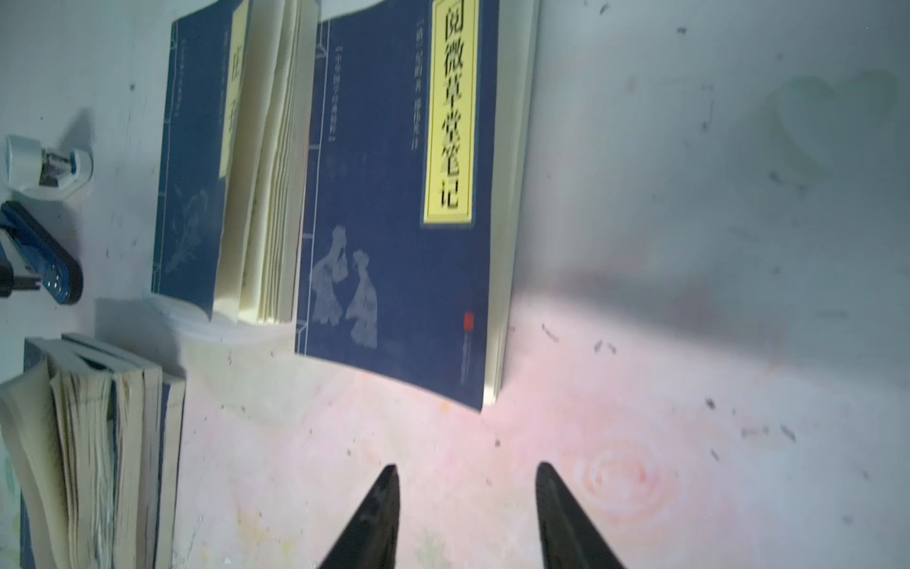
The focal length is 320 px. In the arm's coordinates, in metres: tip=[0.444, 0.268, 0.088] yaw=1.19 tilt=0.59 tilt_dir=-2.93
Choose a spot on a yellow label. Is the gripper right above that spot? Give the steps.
Yellow label: at (447, 194)
Spot straight below the gripper: (513, 400)
Offset right in the picture ≈ -0.029 m
Offset up in the picture ≈ 0.095 m
Picture right, in the arm's axes = (cos(yaw), sin(yaw)) = (cos(1.19), sin(1.19)) = (0.372, 0.928)
Picture up, in the arm's axes = (-sin(yaw), cos(yaw)) = (-0.928, 0.372)
Move = offset right × picture right + offset up × picture up = -0.029 × (0.372, 0.928) + 0.095 × (-0.928, 0.372) = (-0.099, 0.008) m
Target = tip + move = (0.444, 0.268) + (-0.099, 0.008) = (0.345, 0.276) m
Distance to move = √((-0.099)² + 0.008²) = 0.099 m
Lined up (within 0.02 m)? 0.099 ≥ 0.02, so no
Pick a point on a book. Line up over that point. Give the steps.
Book: at (377, 230)
Spot straight below the gripper: (513, 400)
Offset right in the picture ≈ -0.071 m
Offset up in the picture ≈ 0.080 m
Picture right, in the arm's axes = (cos(yaw), sin(yaw)) = (cos(1.19), sin(1.19)) = (0.372, 0.928)
Picture up, in the arm's axes = (-sin(yaw), cos(yaw)) = (-0.928, 0.372)
Move = offset right × picture right + offset up × picture up = -0.071 × (0.372, 0.928) + 0.080 × (-0.928, 0.372) = (-0.101, -0.036) m
Target = tip + move = (0.444, 0.268) + (-0.101, -0.036) = (0.343, 0.232) m
Distance to move = √((-0.101)² + (-0.036)²) = 0.107 m
Lined up to begin with (within 0.02 m)? 0.107 ≥ 0.02, so no
